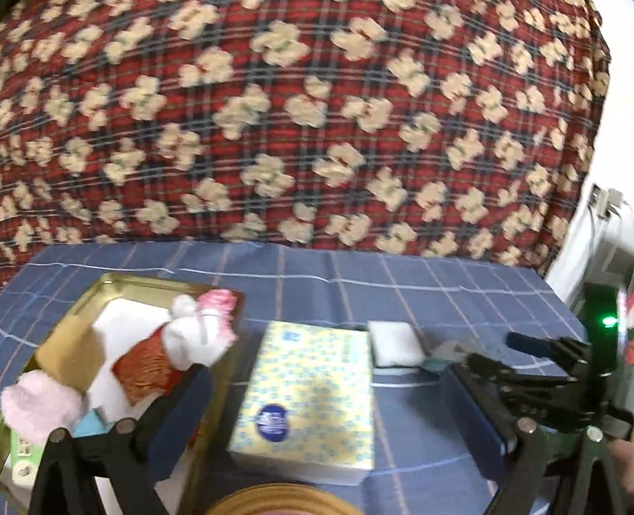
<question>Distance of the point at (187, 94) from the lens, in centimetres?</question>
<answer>Somewhere near 32.0 centimetres.</answer>
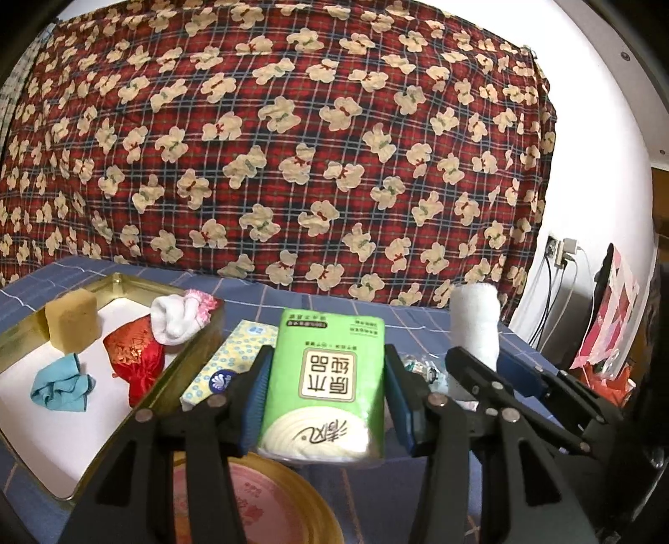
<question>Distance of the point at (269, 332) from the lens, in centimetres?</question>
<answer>Somewhere near 24.1 centimetres.</answer>
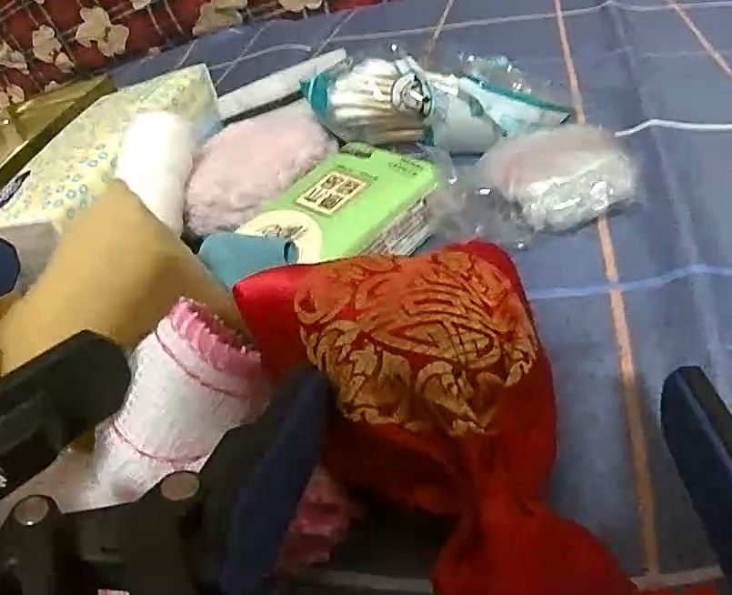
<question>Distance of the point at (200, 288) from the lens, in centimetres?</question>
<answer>Somewhere near 13.8 centimetres.</answer>
